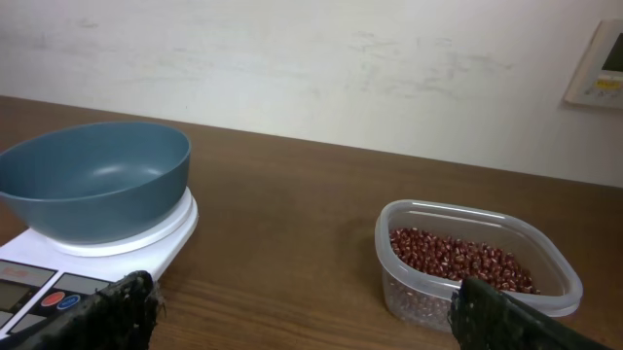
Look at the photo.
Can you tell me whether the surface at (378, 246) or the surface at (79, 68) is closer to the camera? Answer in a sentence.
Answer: Between the surface at (378, 246) and the surface at (79, 68), the one more in the foreground is the surface at (378, 246).
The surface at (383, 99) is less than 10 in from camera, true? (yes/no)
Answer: No.
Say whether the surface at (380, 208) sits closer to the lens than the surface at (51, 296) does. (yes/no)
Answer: No.
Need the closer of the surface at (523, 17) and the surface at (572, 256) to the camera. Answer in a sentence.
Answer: Measured from the camera, the closer of the surface at (523, 17) and the surface at (572, 256) is the surface at (572, 256).
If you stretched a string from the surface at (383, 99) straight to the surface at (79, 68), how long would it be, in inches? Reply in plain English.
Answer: Straight-line distance, the surface at (383, 99) to the surface at (79, 68): 24.6 in.
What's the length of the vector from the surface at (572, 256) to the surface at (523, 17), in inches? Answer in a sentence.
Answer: The actual distance between the surface at (572, 256) and the surface at (523, 17) is close to 13.9 in.
